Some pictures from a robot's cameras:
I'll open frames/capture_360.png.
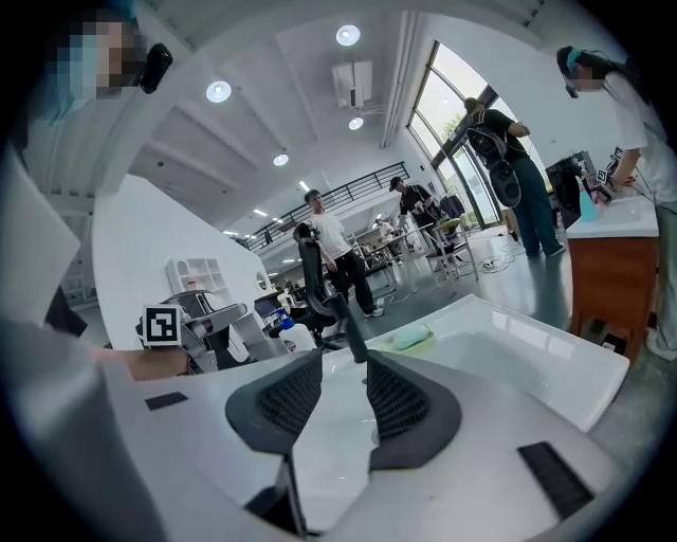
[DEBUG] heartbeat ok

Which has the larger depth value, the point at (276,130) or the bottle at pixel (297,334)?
The point at (276,130)
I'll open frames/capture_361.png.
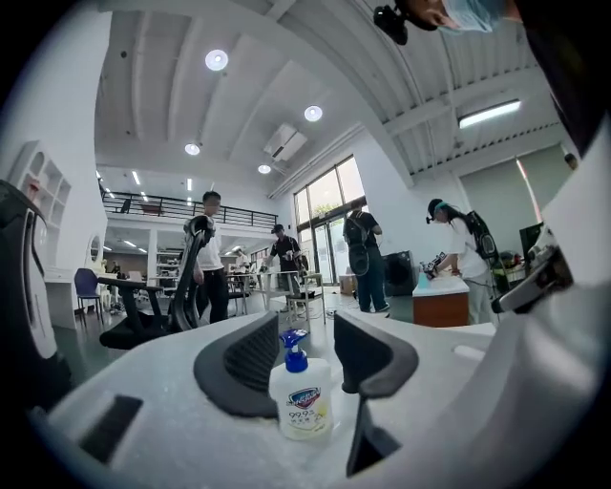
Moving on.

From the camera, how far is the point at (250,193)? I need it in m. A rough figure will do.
6.8 meters
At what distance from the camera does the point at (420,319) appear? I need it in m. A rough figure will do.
0.8 meters
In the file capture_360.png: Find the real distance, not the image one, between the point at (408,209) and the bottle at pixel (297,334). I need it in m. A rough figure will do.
2.3 meters
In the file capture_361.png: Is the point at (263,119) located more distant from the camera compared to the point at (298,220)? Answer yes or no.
No
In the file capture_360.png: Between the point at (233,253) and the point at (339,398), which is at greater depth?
The point at (233,253)
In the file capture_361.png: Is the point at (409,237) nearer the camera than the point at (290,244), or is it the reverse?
The point at (290,244)
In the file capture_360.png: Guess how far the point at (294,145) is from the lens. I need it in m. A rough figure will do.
5.3 meters
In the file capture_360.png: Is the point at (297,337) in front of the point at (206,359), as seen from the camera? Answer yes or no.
No
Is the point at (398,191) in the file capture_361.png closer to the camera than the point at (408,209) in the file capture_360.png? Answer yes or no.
No
